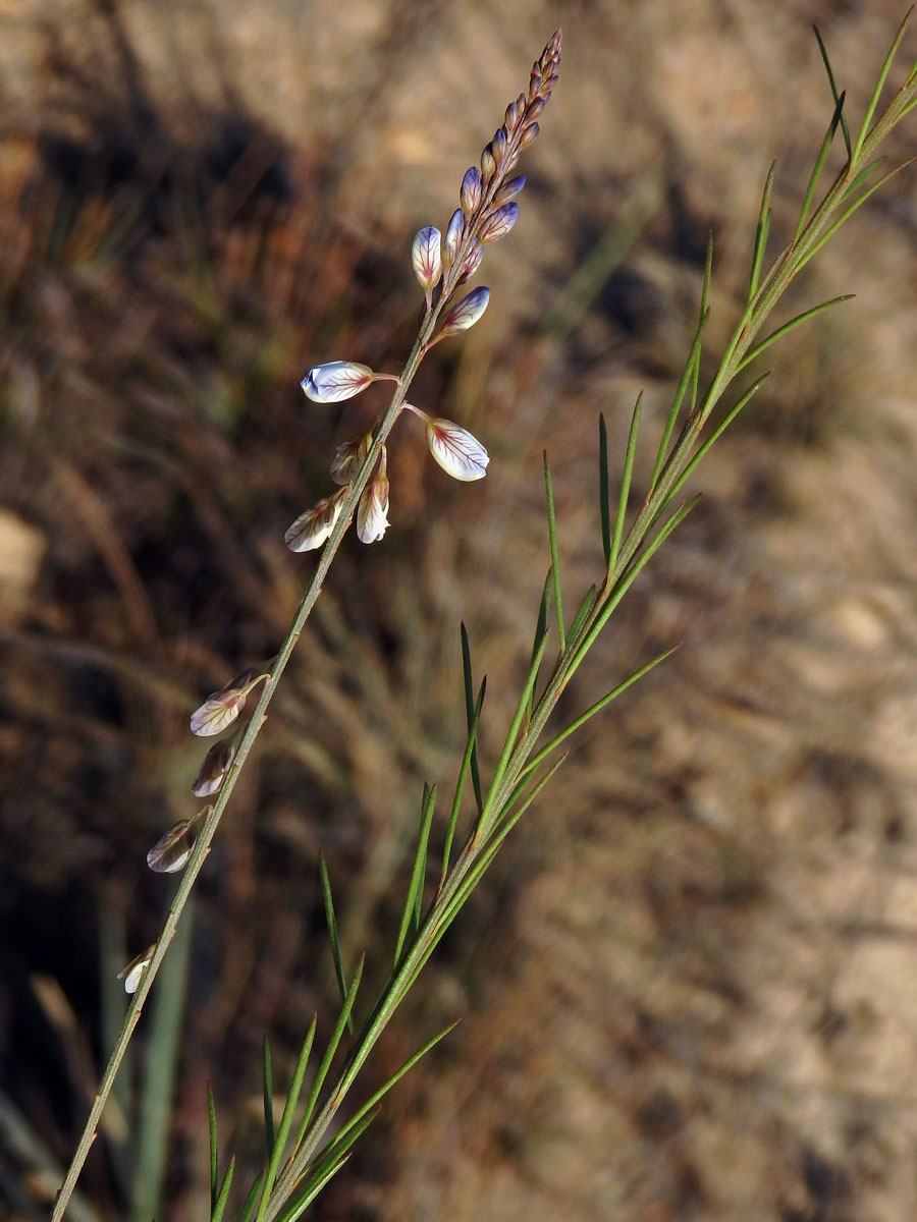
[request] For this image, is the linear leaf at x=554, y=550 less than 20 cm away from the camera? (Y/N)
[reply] Y
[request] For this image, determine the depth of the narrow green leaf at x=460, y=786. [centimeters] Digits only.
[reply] 12.8
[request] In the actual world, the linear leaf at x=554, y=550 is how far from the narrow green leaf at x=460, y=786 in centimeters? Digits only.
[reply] 2.5
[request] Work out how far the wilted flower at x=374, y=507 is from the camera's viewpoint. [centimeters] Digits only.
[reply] 12.5
